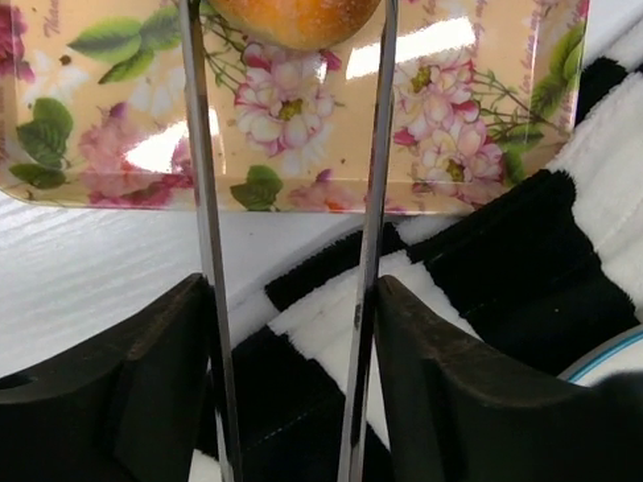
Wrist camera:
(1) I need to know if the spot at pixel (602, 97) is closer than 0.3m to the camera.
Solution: Yes.
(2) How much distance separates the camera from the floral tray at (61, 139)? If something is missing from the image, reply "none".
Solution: 0.182m.
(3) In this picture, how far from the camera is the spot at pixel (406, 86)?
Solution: 0.193m.
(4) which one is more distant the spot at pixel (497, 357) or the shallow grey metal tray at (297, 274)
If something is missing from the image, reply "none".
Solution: none
